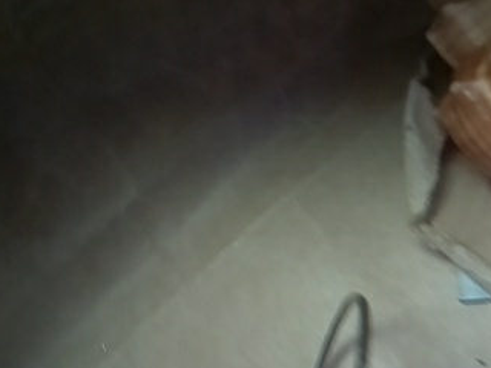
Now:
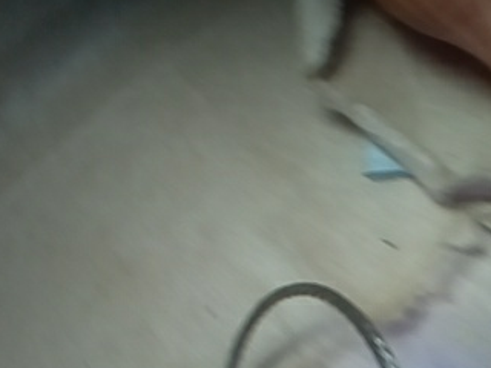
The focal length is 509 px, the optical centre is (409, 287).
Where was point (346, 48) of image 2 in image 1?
[445, 192]
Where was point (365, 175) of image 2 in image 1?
[460, 301]
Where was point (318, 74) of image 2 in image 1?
[422, 220]
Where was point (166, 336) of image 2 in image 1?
out of view
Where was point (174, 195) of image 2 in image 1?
[300, 315]
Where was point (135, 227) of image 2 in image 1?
[269, 342]
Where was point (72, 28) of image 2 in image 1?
[210, 165]
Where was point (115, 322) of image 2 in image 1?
out of view
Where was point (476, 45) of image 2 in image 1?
out of view
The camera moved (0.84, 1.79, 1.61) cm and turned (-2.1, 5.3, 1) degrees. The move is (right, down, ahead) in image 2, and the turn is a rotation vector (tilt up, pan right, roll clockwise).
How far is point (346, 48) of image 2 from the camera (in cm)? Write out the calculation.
Match in image 1: (445, 192)
Lens distortion: small
Without the rotation = (445, 192) rotated by (2.1, -5.3, -1) degrees = (396, 173)
Parallax in y = 173 - 48 = 125 px
Pixels from centre = 173 - 287 = -114 px
Depth = (focal length × move down - pixels from centre × move ahead) / parallax = (509 × 1.79 - (-114) × 1.61) / 125 = (911.11 - (-183.54)) / 125 = 1094.65 / 125 = 8.8 cm
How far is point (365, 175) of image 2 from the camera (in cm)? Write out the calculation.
Match in image 1: (460, 301)
Lens distortion: small
Without the rotation = (460, 301) rotated by (2.1, -5.3, -1) degrees = (413, 282)
Parallax in y = 282 - 175 = 107 px
Pixels from centre = 282 - 287 = -5 px
Depth = (focal length × move down - pixels from centre × move ahead) / parallax = (509 × 1.79 - (-5) × 1.61) / 107 = (911.11 - (-8.05)) / 107 = 919.16 / 107 = 8.6 cm
